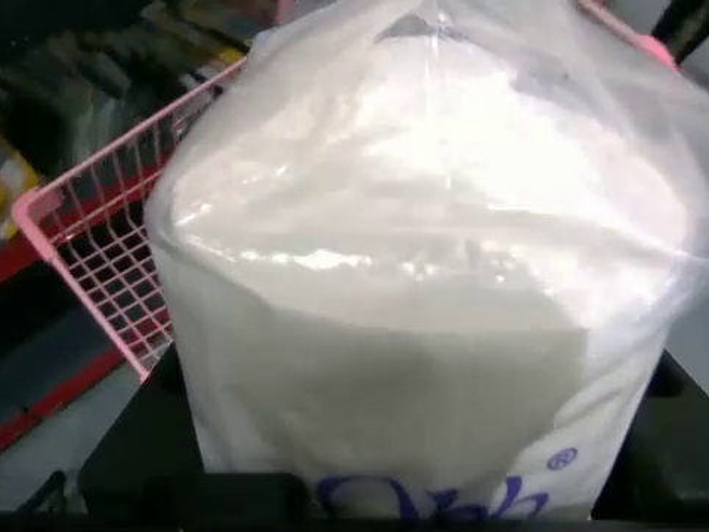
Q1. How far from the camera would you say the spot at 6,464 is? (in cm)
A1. About 96.1 cm.

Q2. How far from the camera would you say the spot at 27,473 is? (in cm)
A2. About 96.1 cm.

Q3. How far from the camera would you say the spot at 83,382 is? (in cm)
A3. About 98.8 cm.

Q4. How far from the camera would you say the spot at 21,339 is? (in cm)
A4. About 97.4 cm.

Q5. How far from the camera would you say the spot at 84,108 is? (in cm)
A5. About 72.8 cm.

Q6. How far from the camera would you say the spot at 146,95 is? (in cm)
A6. About 75.9 cm.

